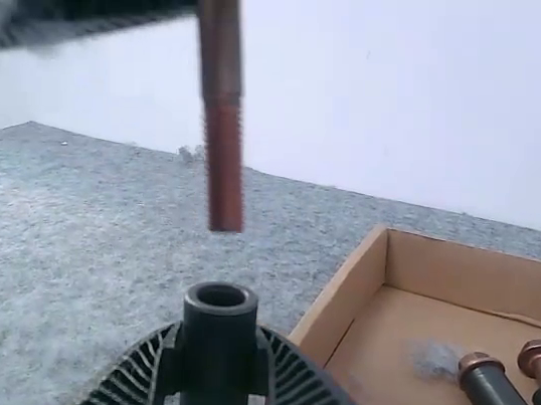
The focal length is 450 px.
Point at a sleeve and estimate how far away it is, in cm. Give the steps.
Pixel: (216, 358)
Endpoints: (181, 358), (256, 359)
Apparent span = √((256 − 181)² + (359 − 358)²) = 75 px
Physical span ≈ 1.9 cm
Depth = focal length × physical span ÷ apparent span = 450 × 1.9 ÷ 75 = 11.4 cm
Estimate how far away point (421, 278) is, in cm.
26.8
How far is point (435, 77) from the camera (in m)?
0.368
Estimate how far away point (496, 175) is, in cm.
37.1
